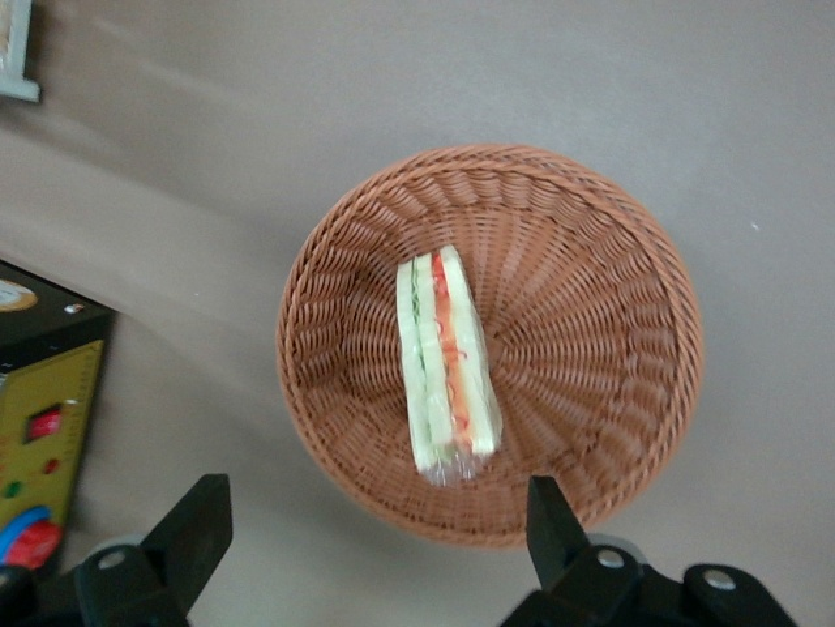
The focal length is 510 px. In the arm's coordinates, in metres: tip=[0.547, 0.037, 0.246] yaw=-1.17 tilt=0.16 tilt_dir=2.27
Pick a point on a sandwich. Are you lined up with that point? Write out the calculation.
Sandwich: pixel (446, 363)
Going straight down, the gripper lands at: (437, 352)
Gap right in the picture ≈ 0.005 m
Gap up in the picture ≈ -0.005 m
Picture right, in the arm's axes = (cos(yaw), sin(yaw)) = (cos(-1.17), sin(-1.17)) = (0.390, -0.921)
Picture up, in the arm's axes = (-sin(yaw), cos(yaw)) = (0.921, 0.390)
Move = gap right · picture right + gap up · picture up = 0.005 · (0.390, -0.921) + (-0.005) · (0.921, 0.390) = (-0.003, -0.007) m
Goal = tip + move = (0.547, 0.037) + (-0.003, -0.007) = (0.544, 0.030) m
Distance to move = √((-0.003)² + (-0.007)²) = 0.008 m
Lined up (within 0.02 m)? 0.008 < 0.02, so yes
